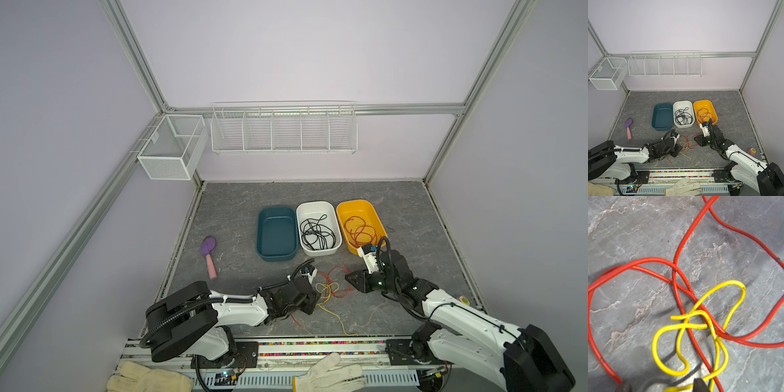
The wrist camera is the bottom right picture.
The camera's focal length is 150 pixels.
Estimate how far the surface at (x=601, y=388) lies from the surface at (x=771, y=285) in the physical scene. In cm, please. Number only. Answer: 18.6
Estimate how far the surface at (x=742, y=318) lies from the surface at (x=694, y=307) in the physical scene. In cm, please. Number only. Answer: 5.2
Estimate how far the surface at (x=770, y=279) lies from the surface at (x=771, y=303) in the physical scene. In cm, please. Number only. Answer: 2.6
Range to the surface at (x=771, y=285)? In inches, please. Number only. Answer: 7.3
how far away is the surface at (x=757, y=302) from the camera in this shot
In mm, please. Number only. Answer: 169
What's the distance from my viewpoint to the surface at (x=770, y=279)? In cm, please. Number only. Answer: 18.8
